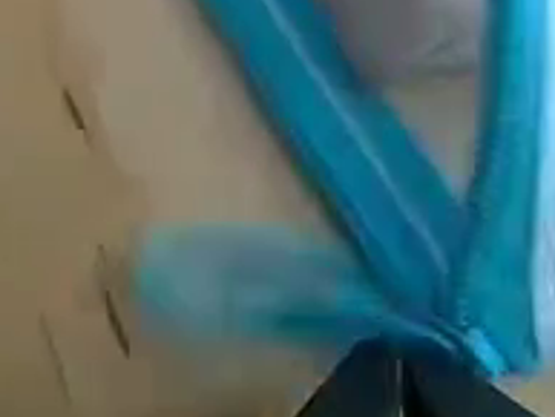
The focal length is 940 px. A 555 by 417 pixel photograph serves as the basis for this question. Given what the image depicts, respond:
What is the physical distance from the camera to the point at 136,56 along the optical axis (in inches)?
4.90

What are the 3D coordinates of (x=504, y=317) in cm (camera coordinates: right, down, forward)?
(2.8, 1.4, 11.4)

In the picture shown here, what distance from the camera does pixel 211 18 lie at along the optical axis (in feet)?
0.425

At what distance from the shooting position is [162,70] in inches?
4.92

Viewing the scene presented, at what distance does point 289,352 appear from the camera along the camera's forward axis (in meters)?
0.119

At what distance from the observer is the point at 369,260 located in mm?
126

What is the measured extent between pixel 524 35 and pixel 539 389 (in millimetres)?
56

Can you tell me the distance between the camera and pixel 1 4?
0.398ft

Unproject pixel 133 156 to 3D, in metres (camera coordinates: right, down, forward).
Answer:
(-0.018, -0.006, 0.120)

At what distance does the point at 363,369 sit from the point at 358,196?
0.115 feet

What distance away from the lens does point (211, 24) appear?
0.129m

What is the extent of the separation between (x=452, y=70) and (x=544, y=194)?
0.026 meters

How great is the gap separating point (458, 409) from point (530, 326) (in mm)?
35

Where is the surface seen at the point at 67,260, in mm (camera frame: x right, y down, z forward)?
(-25, 6, 114)

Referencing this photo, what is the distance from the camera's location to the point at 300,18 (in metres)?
0.130

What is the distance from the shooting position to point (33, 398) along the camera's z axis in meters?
0.109

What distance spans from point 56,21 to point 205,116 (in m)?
0.023

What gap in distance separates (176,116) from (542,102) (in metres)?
0.047
